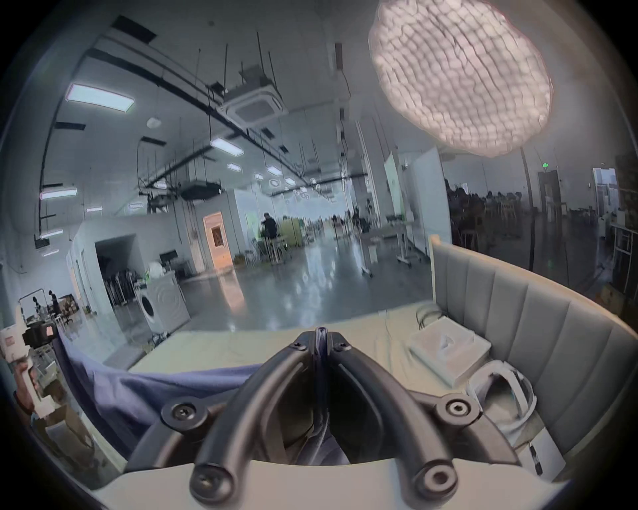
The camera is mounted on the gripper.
Between the spot at pixel x=351, y=313 and the spot at pixel x=221, y=231, which is further from where the shot was taken?
spot at pixel x=221, y=231
Checking: how far is the spot at pixel x=194, y=166 from my camera right now (metres)?
5.81
Is the spot at pixel x=469, y=236 or the spot at pixel x=404, y=141 the nearer one?
spot at pixel x=469, y=236
What distance separates the spot at pixel x=391, y=288 from the camera (metres)?
2.44
What is the distance between the camera and the spot at pixel x=217, y=190 (metres)?
6.64
